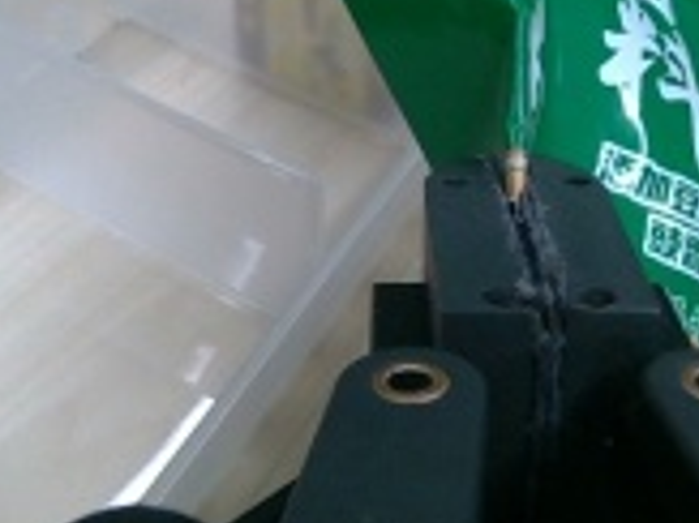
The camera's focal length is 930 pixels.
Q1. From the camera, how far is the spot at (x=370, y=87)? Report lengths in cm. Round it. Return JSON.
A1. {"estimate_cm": 29}

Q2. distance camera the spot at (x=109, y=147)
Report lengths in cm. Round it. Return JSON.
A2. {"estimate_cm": 24}

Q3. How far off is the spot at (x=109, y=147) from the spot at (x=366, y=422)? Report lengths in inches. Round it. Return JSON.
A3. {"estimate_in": 7}

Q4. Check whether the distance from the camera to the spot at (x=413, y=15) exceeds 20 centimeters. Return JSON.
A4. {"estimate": false}

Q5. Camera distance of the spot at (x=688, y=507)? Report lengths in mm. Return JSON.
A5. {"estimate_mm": 63}

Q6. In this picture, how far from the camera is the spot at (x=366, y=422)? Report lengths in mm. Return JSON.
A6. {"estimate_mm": 67}

